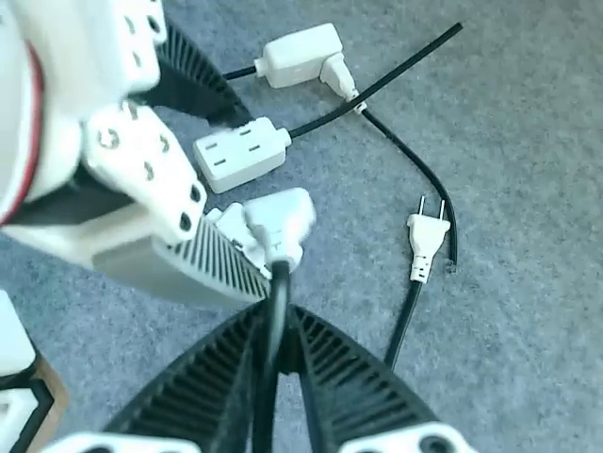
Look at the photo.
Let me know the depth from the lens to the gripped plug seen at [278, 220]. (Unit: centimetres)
12.8 cm.
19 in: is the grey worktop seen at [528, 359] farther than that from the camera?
No.
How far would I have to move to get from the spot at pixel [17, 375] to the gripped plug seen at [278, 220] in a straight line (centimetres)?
17.0 cm.
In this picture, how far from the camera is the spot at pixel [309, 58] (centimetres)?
27.3 cm.
